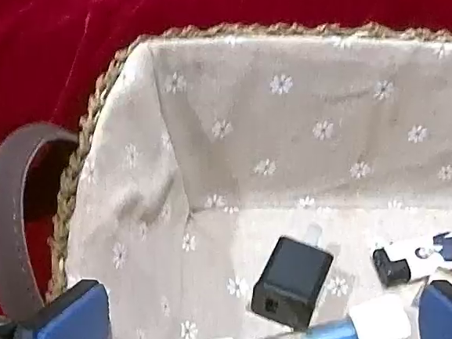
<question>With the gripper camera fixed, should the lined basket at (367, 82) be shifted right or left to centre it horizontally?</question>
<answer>Left</answer>
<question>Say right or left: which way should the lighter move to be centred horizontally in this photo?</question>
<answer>Left</answer>
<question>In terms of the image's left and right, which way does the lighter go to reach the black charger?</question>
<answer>Left</answer>
